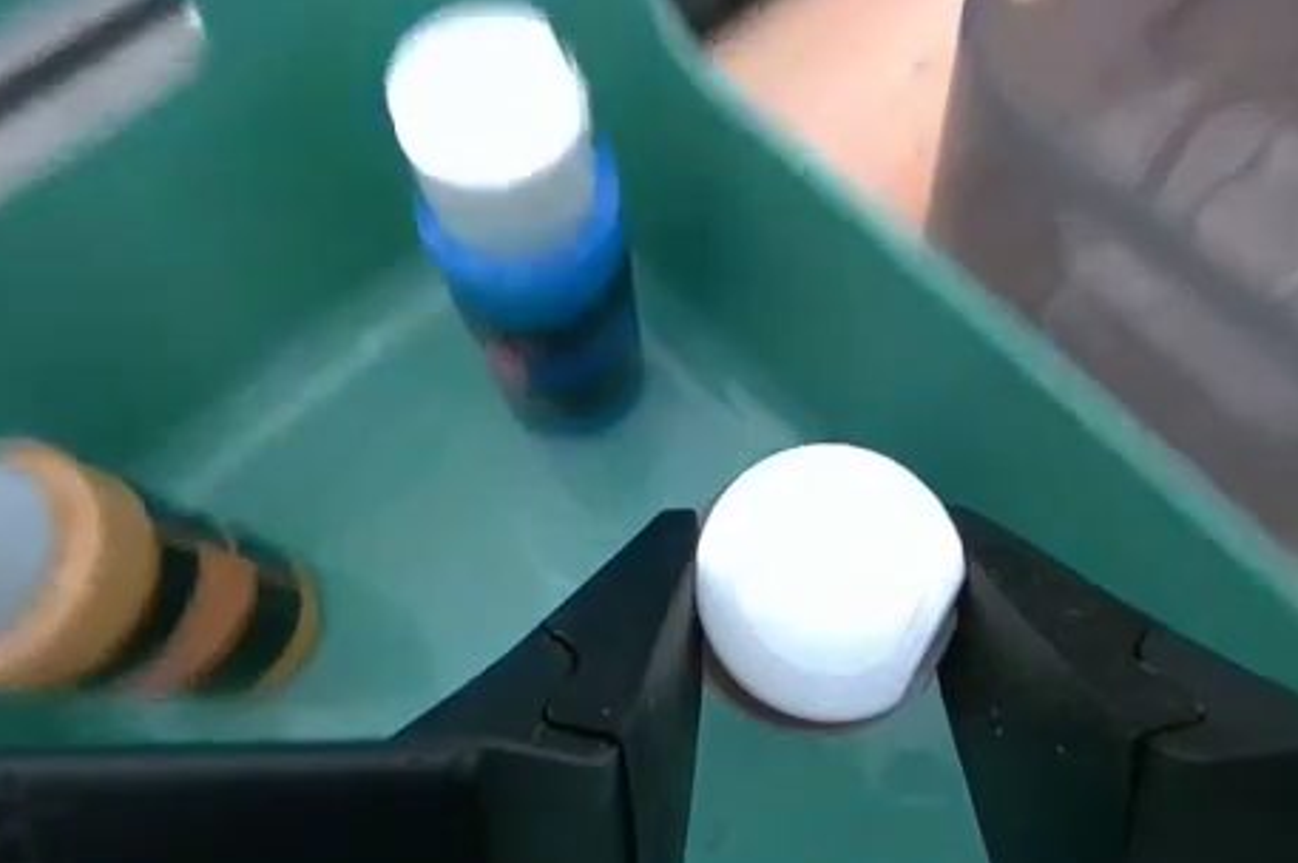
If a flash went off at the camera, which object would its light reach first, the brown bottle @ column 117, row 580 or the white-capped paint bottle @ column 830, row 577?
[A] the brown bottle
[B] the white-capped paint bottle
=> B
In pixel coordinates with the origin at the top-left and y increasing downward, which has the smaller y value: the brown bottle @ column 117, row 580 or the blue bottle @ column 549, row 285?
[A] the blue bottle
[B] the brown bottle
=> A
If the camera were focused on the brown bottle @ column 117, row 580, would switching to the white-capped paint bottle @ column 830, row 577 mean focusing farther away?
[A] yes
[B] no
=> B
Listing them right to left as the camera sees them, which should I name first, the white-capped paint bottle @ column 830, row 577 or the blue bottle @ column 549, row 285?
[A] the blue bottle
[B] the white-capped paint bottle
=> B
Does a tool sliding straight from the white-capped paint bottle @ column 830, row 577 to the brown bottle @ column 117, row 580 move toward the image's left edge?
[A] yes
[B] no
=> A
